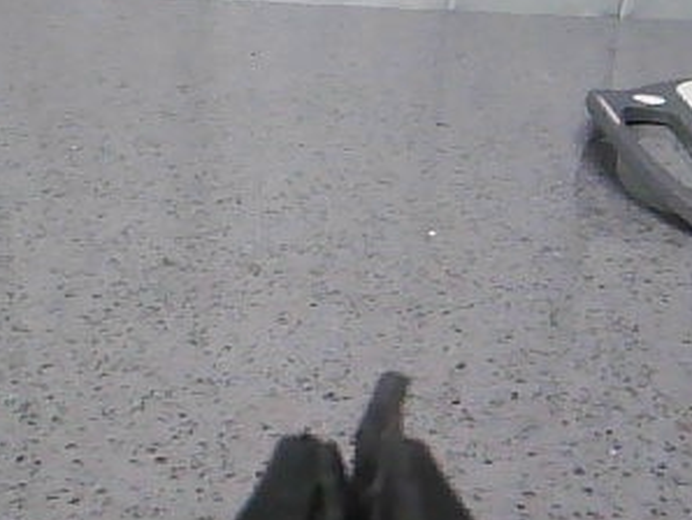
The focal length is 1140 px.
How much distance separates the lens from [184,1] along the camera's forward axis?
761mm

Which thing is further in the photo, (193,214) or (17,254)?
(193,214)

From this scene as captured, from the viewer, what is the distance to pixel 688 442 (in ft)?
0.946

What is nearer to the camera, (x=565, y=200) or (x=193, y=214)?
(x=193, y=214)

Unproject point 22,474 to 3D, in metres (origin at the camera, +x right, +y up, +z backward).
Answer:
(-0.075, -0.050, -0.266)

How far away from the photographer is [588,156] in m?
0.495

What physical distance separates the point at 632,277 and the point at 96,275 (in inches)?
6.95

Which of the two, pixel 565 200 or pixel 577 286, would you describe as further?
pixel 565 200

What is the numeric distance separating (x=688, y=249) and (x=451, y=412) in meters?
0.147

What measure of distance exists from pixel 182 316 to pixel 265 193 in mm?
108

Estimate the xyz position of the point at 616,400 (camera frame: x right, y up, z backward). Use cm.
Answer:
(7.3, -3.8, -30.6)

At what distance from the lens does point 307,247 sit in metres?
0.392

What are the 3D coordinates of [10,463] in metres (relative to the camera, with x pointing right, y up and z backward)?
(-0.079, -0.048, -0.271)

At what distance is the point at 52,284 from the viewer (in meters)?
0.358

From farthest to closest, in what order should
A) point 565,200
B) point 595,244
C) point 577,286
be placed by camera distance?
1. point 565,200
2. point 595,244
3. point 577,286

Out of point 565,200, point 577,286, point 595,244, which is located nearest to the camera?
point 577,286

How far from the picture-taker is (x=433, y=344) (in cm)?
33.1

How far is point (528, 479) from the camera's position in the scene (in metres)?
0.271

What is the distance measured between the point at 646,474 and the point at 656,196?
0.181 metres

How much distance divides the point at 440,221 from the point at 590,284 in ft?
0.224

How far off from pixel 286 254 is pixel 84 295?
71 millimetres

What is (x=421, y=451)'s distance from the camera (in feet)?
0.380

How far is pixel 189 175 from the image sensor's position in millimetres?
455
